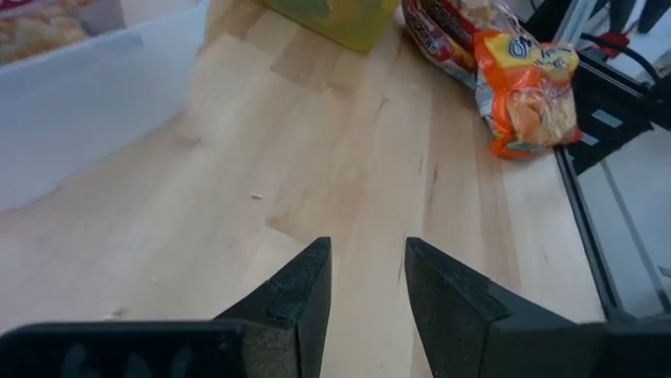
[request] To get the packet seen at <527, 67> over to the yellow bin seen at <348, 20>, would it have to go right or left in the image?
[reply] left
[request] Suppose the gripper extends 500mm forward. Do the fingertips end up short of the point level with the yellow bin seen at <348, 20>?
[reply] no
